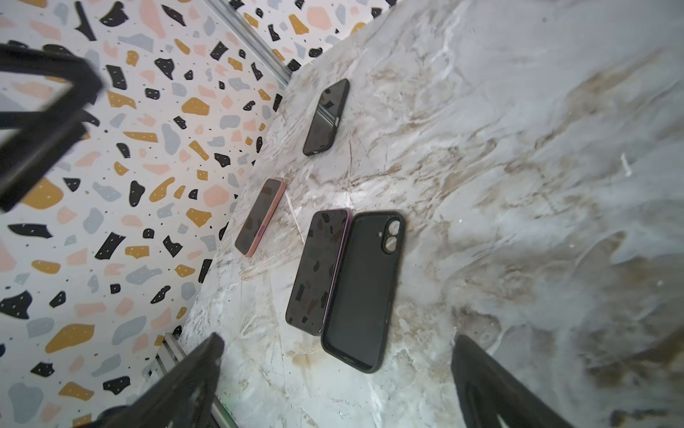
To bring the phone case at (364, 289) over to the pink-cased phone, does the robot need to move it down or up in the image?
up

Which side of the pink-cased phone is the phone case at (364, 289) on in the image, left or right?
right

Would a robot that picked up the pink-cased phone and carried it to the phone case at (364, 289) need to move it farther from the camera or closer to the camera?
closer

